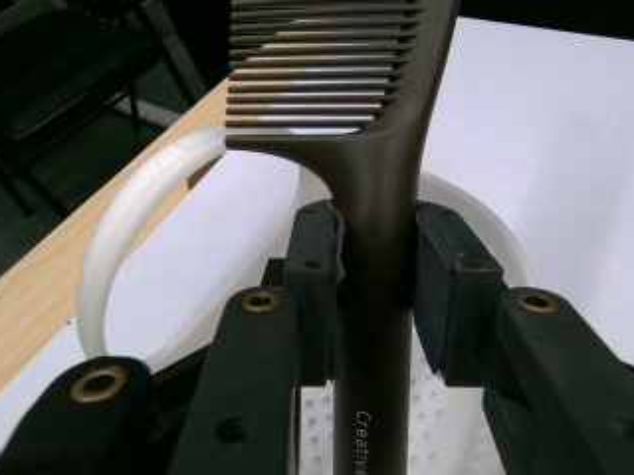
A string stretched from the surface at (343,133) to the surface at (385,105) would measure 1.1 cm.
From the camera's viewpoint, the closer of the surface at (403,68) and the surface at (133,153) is the surface at (403,68).
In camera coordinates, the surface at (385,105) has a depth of 9.4 cm.
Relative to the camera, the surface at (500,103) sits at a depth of 31.4 cm.
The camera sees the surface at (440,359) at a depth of 8.3 cm.
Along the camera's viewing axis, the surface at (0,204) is 140.4 cm out.
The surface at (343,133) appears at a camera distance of 9.5 cm.
